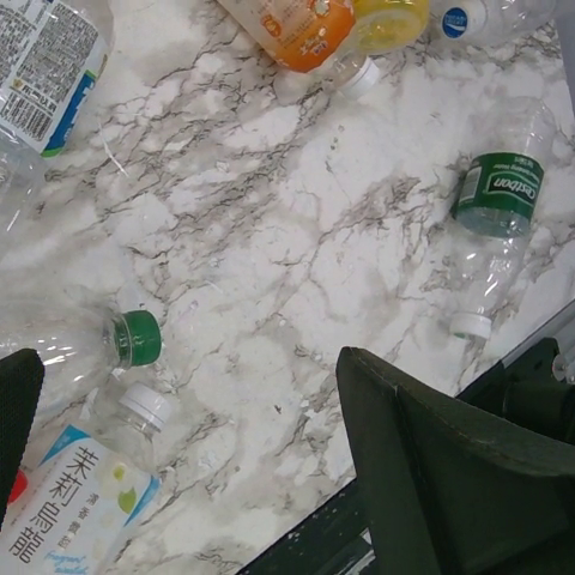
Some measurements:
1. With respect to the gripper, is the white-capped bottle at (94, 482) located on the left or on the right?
Should be left.
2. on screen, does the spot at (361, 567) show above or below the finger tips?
In the picture, the spot at (361, 567) is below the finger tips.
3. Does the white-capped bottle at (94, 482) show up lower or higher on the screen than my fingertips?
In the image, the white-capped bottle at (94, 482) appears lower than the fingertips.
